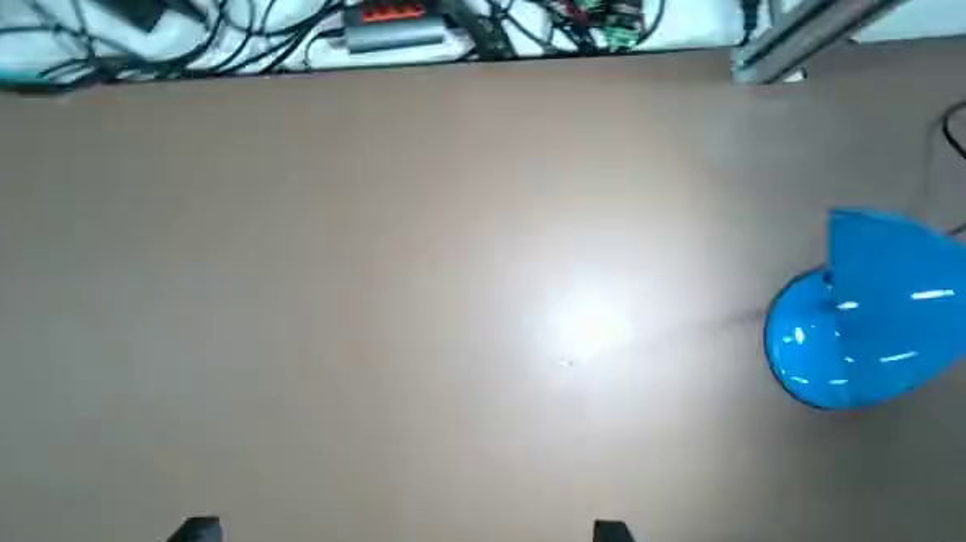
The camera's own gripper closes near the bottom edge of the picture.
left or right of the jaws: the glossy blue lampshade @ [862, 329] right
wrist view, fingers at the glossy blue lampshade @ [862, 329], up or down? up
How far back from the lens is the glossy blue lampshade @ [862, 329]? 34.4 cm
